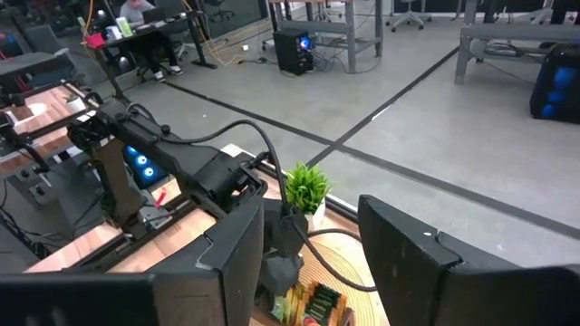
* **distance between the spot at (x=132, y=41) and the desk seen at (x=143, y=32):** 65cm
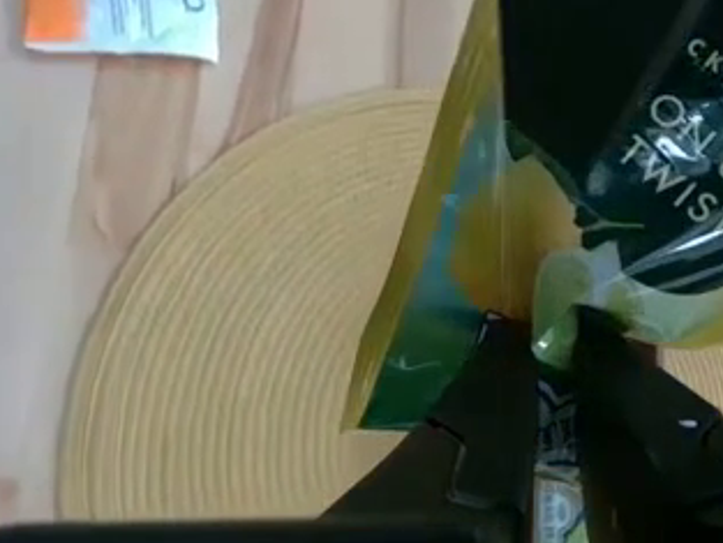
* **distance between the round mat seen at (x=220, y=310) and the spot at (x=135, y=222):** 5cm
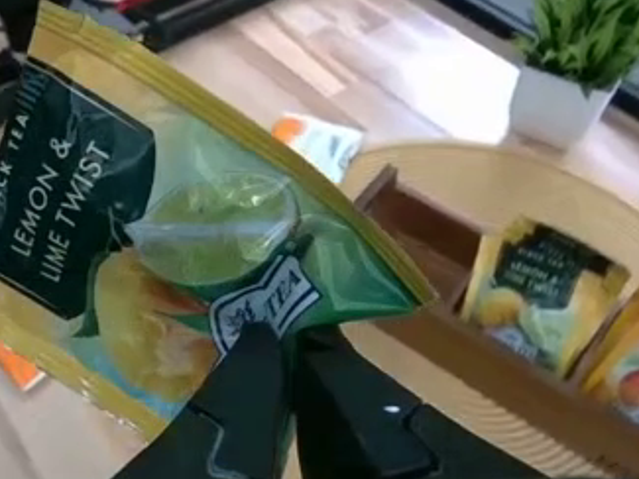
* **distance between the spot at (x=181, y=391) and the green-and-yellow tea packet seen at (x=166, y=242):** 3cm
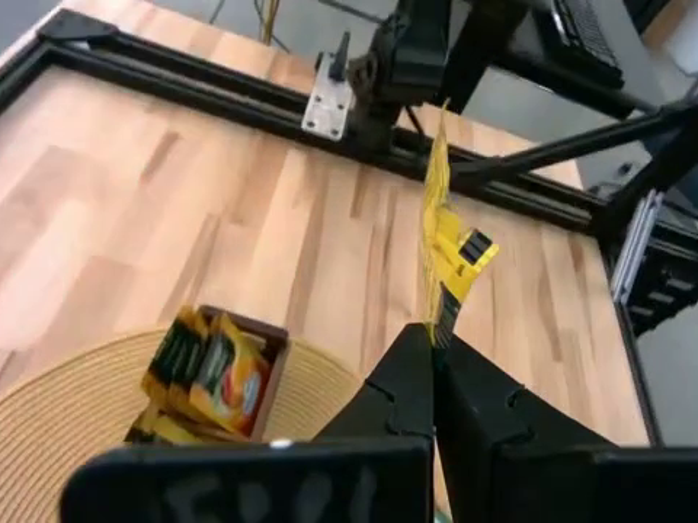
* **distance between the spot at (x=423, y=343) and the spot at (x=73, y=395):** 35cm
